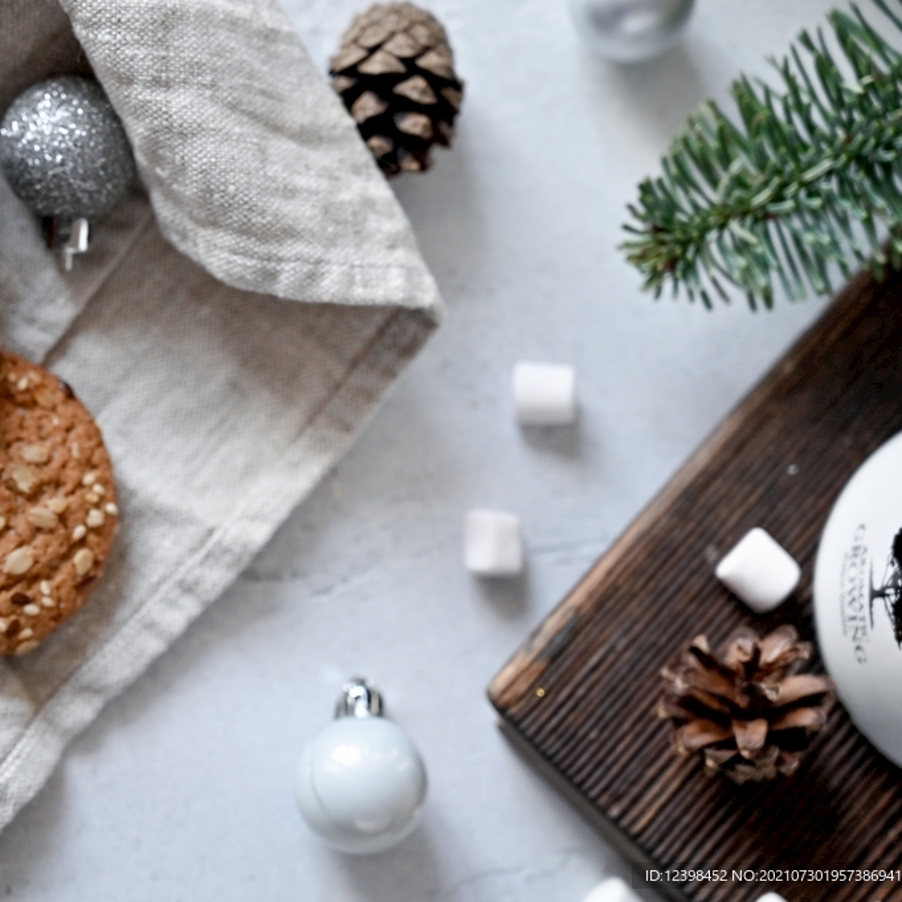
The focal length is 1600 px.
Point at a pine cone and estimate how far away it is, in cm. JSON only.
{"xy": [746, 703], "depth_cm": 35.5}
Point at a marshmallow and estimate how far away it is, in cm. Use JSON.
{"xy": [759, 571], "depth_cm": 37.2}
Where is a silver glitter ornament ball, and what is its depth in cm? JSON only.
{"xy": [65, 150], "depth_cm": 35.4}
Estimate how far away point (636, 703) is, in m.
0.379
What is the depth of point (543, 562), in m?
0.404
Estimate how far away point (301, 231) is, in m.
0.363
